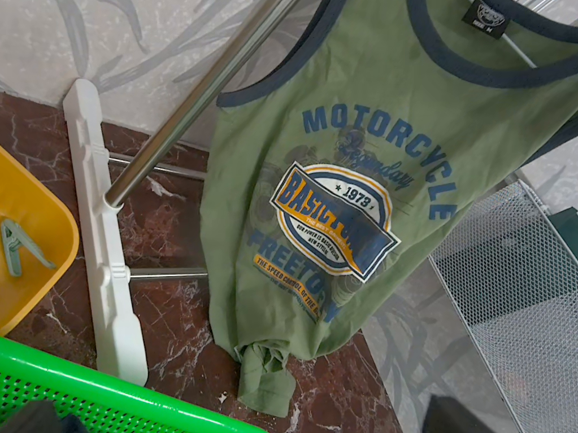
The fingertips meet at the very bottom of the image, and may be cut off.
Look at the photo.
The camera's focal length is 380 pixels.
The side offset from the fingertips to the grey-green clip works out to 0.229 metres to the left.
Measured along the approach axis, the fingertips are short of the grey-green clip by 0.268 metres.
